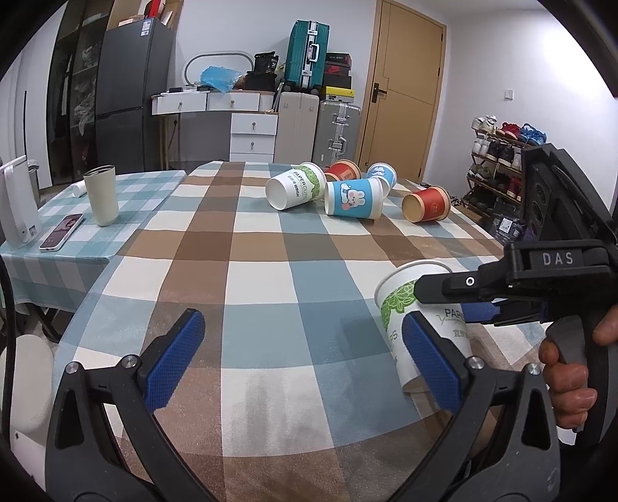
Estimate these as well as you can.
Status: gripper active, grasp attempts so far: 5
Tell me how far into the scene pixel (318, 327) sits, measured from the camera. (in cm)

~19.5 centimetres

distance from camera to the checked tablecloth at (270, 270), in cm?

~25.4 centimetres

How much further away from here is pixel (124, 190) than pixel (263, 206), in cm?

~24.5 centimetres

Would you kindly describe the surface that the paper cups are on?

They are on a table covered with a brown, white and blue-grey checked cloth.

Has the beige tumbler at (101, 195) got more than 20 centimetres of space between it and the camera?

yes

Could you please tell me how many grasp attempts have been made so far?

There have been 5 grasp attempts so far.

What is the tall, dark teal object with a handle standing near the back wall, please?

A suitcase.

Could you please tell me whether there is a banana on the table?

No, there is no banana on the table.

